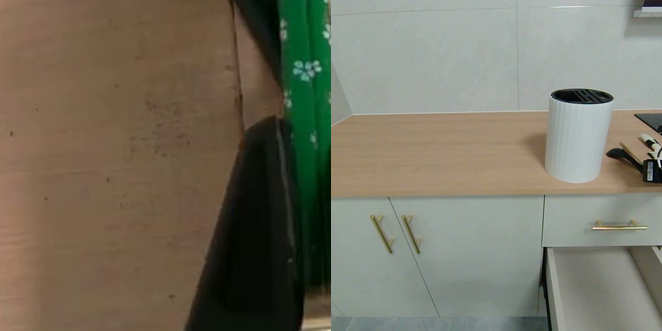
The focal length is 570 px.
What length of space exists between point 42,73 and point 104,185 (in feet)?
0.123

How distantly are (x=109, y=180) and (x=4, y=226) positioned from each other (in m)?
0.033

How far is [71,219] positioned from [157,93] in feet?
0.141

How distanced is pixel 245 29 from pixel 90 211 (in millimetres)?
67

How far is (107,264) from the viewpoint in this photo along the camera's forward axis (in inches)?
6.36

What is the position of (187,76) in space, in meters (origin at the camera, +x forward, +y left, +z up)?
(0.160, -0.007, 0.025)

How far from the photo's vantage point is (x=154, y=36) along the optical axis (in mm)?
164

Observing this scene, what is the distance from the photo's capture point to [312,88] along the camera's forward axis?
0.126m

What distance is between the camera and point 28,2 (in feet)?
0.571

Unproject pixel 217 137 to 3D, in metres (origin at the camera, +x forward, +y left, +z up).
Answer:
(0.155, -0.015, 0.008)

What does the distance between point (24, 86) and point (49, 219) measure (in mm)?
39

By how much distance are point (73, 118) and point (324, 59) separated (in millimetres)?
75

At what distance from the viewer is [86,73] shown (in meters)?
0.167

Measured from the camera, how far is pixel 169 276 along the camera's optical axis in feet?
0.508

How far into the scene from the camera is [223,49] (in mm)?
158

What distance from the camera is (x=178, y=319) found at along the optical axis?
0.496ft

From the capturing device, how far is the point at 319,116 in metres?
0.123

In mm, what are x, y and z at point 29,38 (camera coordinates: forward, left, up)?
(173, 38, 37)
